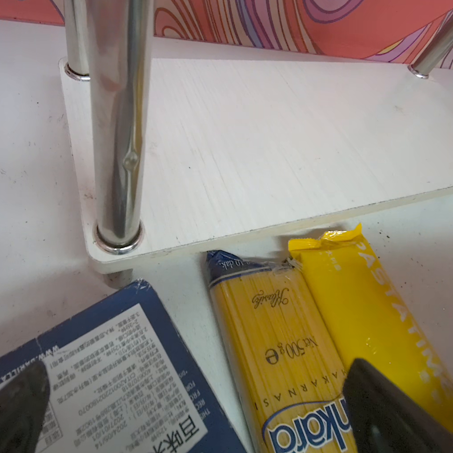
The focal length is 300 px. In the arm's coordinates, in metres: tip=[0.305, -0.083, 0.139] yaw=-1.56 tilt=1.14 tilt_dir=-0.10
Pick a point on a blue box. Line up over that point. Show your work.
Blue box: at (117, 391)
Where the gripper would land: (165, 405)
Gap right in the picture ≈ -0.022 m
Gap up in the picture ≈ 0.004 m
Picture right, in the arm's axes = (cos(yaw), sin(yaw)) = (cos(-1.56), sin(-1.56)) = (0.011, -1.000)
Picture up, in the arm's axes = (-sin(yaw), cos(yaw)) = (1.000, 0.011)
Move = gap right · picture right + gap up · picture up = -0.022 · (0.011, -1.000) + 0.004 · (1.000, 0.011) = (0.004, 0.022) m
New position = tip + move = (0.305, -0.083) + (0.004, 0.022) = (0.309, -0.061) m
Distance to move = √(0.004² + 0.022²) = 0.022 m
Lined up to begin with (within 0.02 m)? 0.022 ≥ 0.02, so no
